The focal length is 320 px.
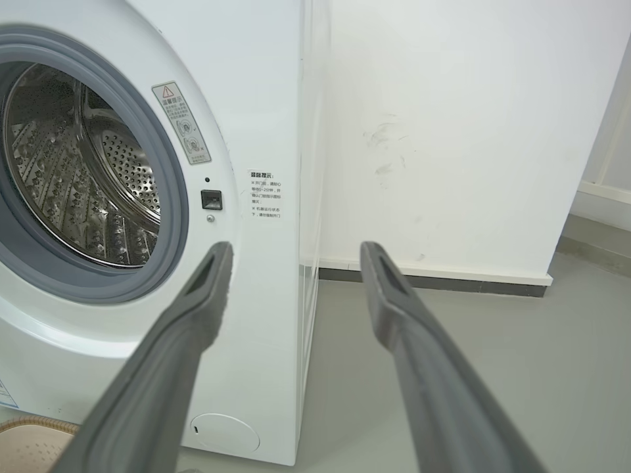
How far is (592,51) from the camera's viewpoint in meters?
0.750

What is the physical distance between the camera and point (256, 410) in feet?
1.558

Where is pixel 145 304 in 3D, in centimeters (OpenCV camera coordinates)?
(-23.2, 9.3, 42.9)

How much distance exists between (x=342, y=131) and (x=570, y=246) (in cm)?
104.4

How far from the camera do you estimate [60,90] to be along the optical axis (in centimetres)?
59.1

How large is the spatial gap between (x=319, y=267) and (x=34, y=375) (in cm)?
73.9

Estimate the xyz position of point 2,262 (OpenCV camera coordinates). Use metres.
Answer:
(-0.446, 0.038, 0.422)

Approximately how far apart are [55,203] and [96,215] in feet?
0.275

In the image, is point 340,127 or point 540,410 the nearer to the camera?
point 540,410

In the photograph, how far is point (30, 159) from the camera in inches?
20.02

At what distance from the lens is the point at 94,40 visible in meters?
0.286

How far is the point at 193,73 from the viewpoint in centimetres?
27.5

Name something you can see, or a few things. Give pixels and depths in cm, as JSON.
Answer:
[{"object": "white wall panel", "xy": [451, 132], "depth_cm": 84.9}]

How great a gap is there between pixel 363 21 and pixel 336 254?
0.624 m

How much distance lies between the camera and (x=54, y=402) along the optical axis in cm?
53.3

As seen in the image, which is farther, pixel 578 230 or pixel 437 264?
pixel 578 230

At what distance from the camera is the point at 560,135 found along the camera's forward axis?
0.834 meters

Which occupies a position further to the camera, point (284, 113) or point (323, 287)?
point (323, 287)
